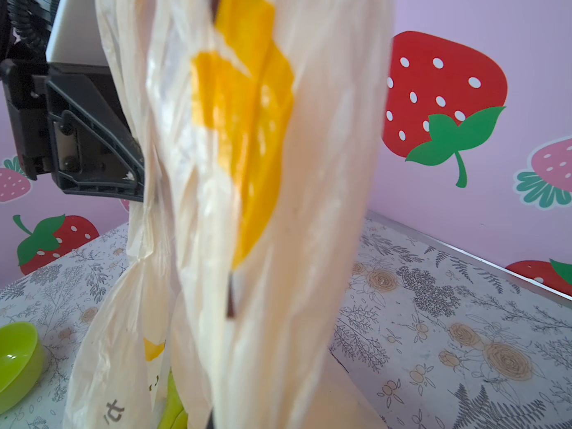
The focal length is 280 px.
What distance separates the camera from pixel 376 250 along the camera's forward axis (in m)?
0.484

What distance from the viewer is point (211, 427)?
0.059 metres

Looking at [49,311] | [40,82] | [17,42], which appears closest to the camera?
[40,82]

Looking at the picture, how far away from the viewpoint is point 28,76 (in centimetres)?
12.9

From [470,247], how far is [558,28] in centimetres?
27.8

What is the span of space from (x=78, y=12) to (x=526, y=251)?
21.69 inches

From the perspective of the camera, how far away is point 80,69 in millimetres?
140

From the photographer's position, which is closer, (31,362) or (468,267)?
(31,362)

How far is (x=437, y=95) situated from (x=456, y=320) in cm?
28.4

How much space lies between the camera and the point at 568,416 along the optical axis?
30.5cm

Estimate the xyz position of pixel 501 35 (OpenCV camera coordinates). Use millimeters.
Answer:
(240, -192, 354)

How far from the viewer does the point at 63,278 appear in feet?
1.562

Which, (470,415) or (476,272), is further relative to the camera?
(476,272)

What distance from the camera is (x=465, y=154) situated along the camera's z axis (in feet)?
1.422

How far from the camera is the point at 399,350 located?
0.355 metres

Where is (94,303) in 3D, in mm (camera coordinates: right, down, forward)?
(-327, 142, 428)

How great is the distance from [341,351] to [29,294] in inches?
21.79

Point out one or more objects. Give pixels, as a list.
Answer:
- yellow-green fruit [169, 416]
